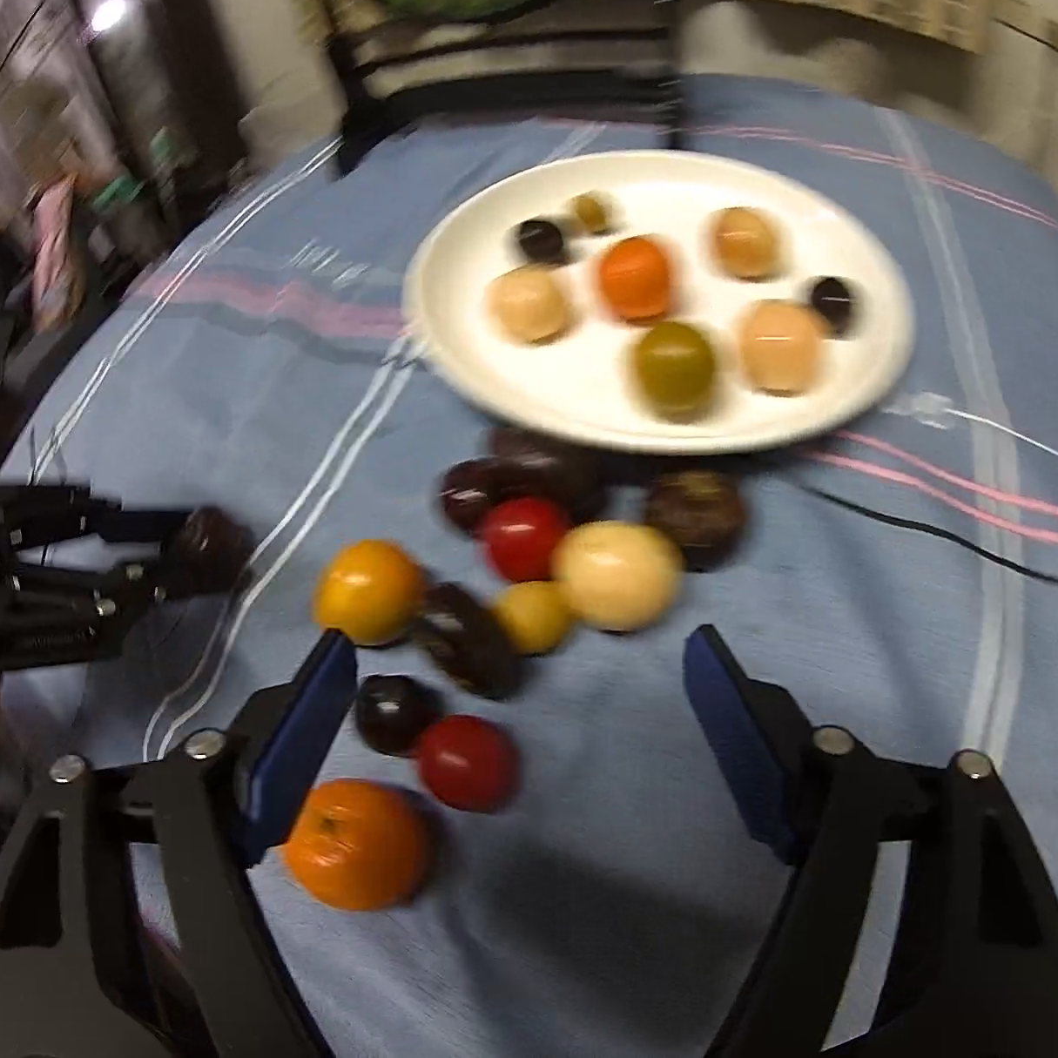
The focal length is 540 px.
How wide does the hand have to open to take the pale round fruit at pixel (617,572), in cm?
Approx. 4.2 cm.
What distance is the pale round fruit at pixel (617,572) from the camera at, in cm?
Approx. 16.2 cm.
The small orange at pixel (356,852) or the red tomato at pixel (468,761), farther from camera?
The red tomato.
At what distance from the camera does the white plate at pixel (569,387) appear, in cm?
Approx. 23.8 cm.
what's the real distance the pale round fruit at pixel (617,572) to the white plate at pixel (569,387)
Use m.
Approx. 0.105 m.
